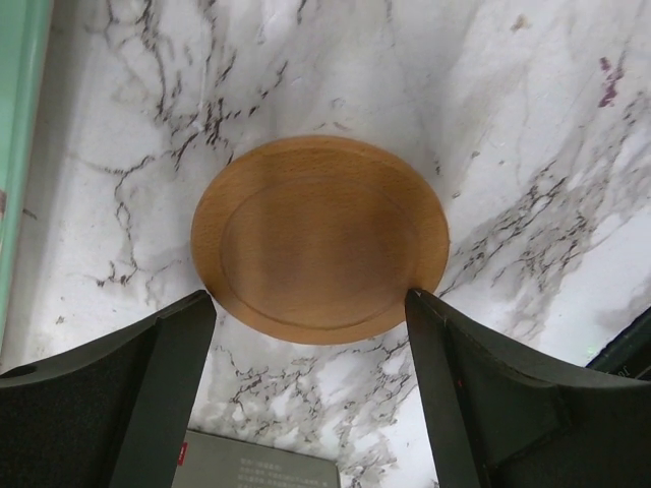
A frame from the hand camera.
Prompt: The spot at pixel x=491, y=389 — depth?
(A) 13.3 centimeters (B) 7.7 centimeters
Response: (B) 7.7 centimeters

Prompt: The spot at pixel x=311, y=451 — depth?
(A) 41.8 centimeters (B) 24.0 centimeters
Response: (B) 24.0 centimeters

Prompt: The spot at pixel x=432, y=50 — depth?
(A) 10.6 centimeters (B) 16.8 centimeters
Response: (A) 10.6 centimeters

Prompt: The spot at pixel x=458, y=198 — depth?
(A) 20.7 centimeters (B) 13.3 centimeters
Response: (B) 13.3 centimeters

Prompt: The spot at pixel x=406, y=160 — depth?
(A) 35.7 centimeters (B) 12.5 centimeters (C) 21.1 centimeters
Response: (B) 12.5 centimeters

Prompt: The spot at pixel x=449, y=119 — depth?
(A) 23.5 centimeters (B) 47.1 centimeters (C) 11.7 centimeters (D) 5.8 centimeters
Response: (C) 11.7 centimeters

